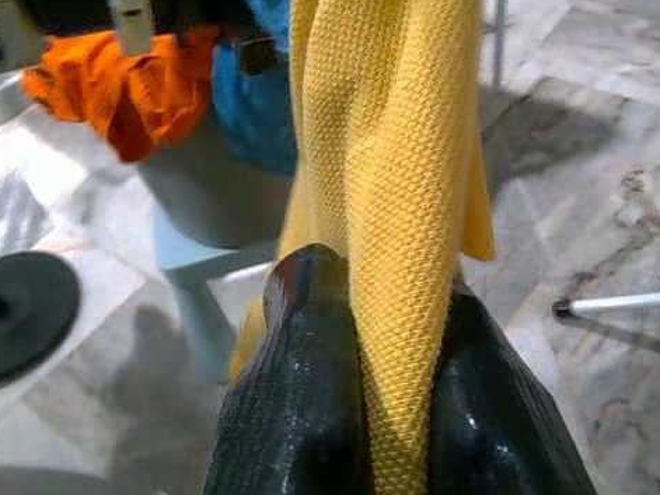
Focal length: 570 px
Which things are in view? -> Yellow cloth, orange cloth, blue cloth, grey container, pale blue stand, black disc, thin metal rod, dark gripper fingers
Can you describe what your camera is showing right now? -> Two shiny dark gripper fingers are around a hanging piece of textured fabric, with more bunched fabric on a grey container and a marble-patterned floor behind.
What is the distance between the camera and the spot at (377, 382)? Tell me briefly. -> About 2.4 inches from the camera.
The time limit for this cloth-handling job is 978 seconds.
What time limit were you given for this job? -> 978 seconds
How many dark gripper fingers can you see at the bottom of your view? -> Two
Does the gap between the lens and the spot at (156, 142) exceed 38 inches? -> no
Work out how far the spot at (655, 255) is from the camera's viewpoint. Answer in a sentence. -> It's 38.8 inches away.
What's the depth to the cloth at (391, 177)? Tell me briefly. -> Maybe 2.7 inches.
